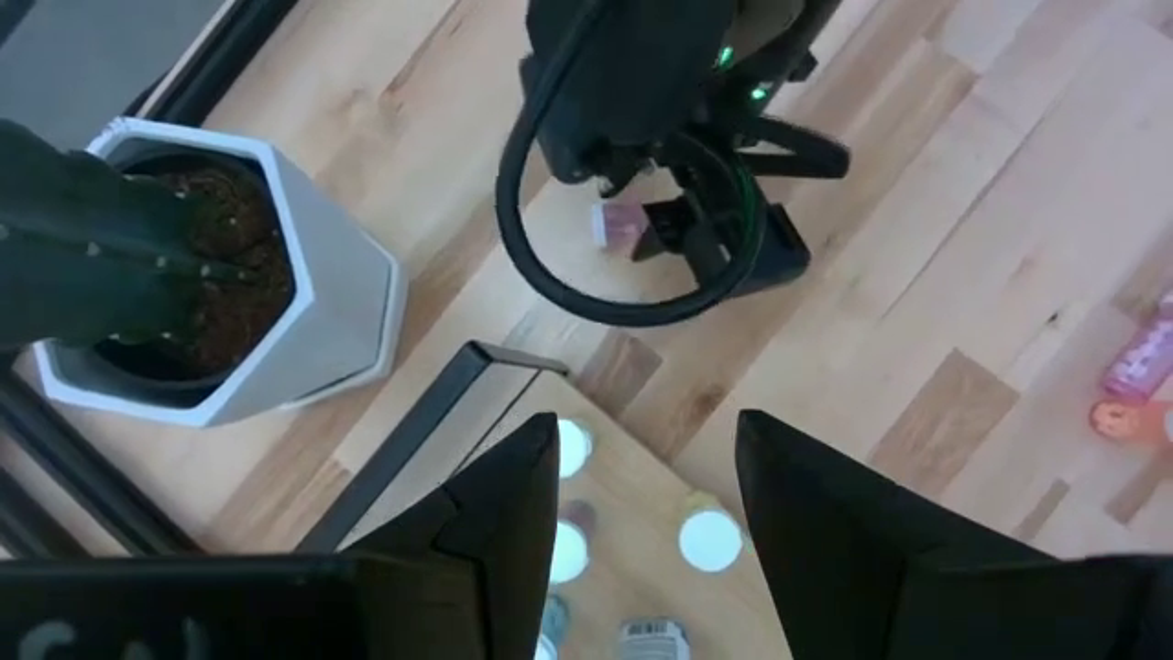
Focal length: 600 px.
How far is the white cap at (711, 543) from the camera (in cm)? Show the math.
Actual size ≈ 2.6 cm
Edges: (711, 510), (711, 571)
Size in the image = 571 − 510 = 61 px
Depth = focal length × actual size / size in the image = 600 × 2.6 / 61 = 25.6 cm
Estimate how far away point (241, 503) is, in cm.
39.3
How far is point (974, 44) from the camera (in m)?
0.37
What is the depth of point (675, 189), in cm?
37.9
